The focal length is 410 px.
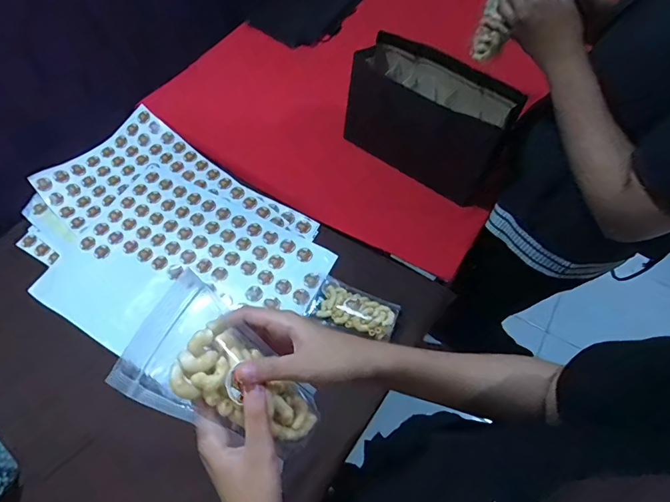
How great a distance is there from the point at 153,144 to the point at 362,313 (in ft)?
2.021

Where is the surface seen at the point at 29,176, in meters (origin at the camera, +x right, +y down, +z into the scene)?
(-0.637, -0.155, 0.797)

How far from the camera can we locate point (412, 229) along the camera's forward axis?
105.8 centimetres

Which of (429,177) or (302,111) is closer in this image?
(429,177)

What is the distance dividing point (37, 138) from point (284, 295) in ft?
2.016

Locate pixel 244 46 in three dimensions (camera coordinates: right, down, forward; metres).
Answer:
(-0.244, -0.547, 1.083)

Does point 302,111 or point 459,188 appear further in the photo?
point 302,111

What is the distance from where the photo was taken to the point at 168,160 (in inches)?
34.81

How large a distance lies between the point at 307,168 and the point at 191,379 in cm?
93.1

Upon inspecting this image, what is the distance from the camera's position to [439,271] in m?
1.096

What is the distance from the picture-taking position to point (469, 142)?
2.358 ft

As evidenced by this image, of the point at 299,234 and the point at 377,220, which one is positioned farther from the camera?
the point at 377,220

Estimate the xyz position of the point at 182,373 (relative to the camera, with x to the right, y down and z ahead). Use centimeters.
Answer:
(-11.6, 9.3, 30.1)

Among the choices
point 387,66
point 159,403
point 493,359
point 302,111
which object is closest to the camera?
point 159,403

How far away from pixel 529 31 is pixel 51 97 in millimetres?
881

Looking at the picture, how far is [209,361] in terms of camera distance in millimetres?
310

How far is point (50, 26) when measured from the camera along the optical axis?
75.8 centimetres

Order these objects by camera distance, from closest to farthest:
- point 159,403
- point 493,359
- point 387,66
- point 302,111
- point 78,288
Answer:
point 159,403 < point 493,359 < point 78,288 < point 387,66 < point 302,111

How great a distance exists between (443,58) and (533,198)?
28.8 cm

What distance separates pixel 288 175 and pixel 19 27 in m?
0.703

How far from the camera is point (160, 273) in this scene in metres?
0.758

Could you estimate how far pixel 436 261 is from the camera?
110.7cm

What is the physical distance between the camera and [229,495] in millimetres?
298
